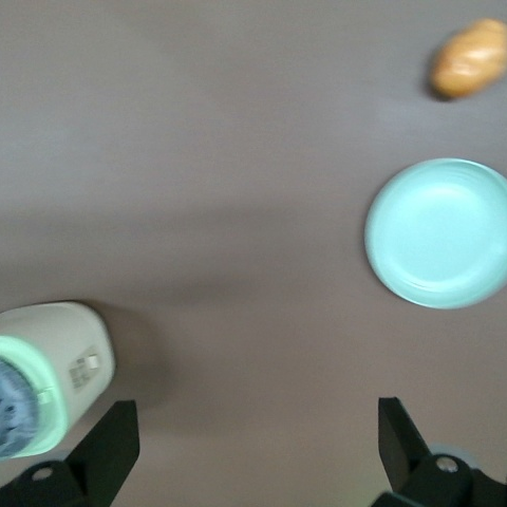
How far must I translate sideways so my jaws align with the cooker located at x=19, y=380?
Left by 0.297m.

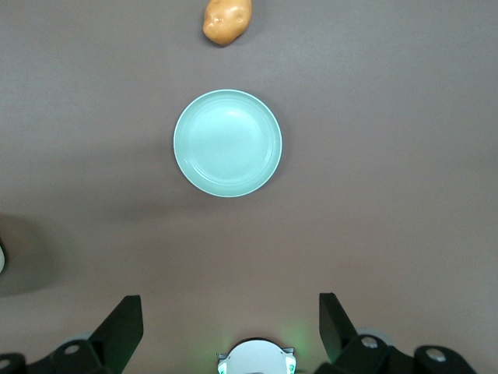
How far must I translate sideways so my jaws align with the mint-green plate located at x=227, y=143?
Left by 0.039m.

